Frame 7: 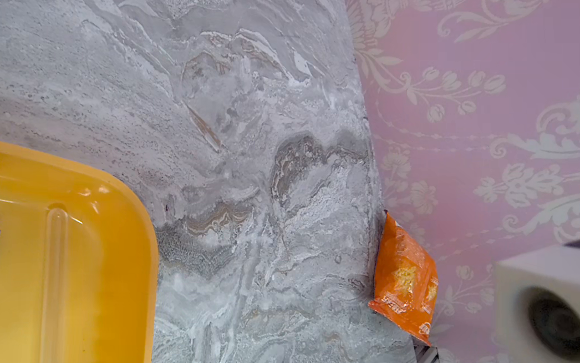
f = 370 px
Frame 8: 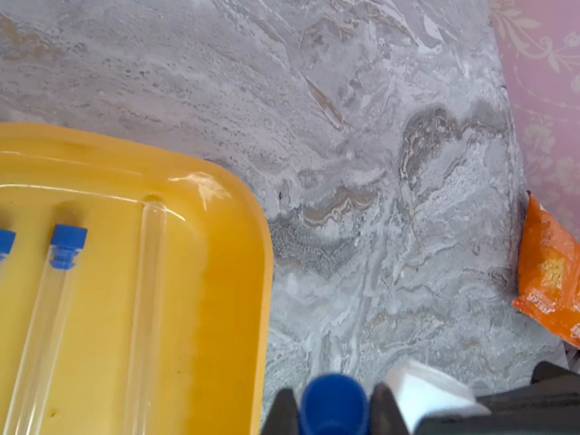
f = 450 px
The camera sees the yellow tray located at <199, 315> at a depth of 11.4 in.
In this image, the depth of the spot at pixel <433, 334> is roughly 17.1 in.
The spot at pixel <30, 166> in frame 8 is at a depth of 9.2 in.
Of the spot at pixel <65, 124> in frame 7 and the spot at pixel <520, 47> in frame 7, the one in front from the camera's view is the spot at pixel <65, 124> in frame 7.
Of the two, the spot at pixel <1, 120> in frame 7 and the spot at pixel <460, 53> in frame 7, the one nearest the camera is the spot at pixel <1, 120> in frame 7.
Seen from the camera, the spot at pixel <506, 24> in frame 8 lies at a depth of 23.3 in.
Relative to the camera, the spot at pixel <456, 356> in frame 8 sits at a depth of 17.8 in.
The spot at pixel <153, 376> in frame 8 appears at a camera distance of 11.0 in.
